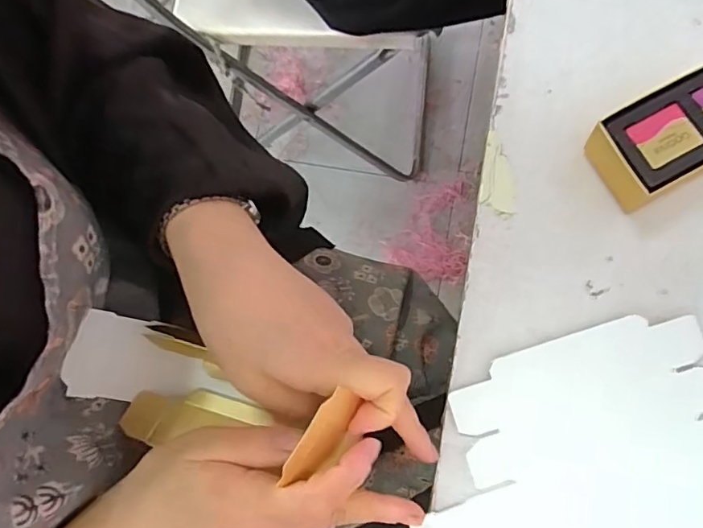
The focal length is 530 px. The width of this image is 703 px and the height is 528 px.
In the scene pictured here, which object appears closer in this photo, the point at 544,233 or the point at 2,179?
the point at 2,179

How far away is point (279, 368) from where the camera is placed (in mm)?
251

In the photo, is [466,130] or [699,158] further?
[466,130]

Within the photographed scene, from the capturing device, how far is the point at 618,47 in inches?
14.51

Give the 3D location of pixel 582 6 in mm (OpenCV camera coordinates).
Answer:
(168, -185, 381)

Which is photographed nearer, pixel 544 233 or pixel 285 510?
pixel 285 510

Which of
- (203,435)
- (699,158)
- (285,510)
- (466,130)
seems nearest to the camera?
(285,510)

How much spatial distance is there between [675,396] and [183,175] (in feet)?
0.986

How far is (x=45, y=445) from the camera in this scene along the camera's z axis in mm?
290

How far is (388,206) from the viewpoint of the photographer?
1172 millimetres

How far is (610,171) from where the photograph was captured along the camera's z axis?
321 millimetres

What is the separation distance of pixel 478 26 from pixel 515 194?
1.104 meters

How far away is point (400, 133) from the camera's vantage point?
4.056 feet

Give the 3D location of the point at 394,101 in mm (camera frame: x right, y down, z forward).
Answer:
(104, -370, 1253)

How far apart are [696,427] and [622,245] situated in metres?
0.118

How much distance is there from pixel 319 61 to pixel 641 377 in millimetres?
1212

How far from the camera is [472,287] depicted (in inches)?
12.74

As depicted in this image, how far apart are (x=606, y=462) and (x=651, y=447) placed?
28 mm

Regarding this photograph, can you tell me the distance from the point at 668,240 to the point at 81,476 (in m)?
0.366

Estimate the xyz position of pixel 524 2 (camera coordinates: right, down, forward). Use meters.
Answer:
(0.127, -0.188, 0.388)

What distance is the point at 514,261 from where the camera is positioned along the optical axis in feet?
1.073

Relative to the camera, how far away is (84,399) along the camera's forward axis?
1.065 feet

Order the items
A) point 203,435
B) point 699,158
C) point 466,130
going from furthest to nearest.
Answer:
point 466,130 > point 699,158 > point 203,435
